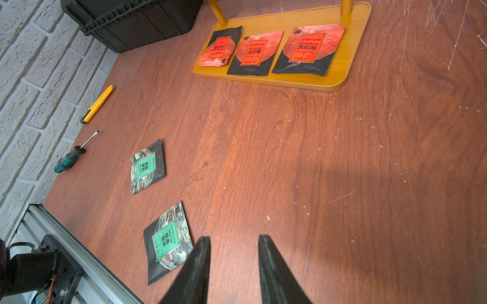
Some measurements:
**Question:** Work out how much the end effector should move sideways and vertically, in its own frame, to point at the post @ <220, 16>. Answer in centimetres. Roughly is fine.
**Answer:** left by 3, up by 16

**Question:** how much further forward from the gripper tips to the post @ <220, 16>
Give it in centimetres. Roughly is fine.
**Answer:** 37

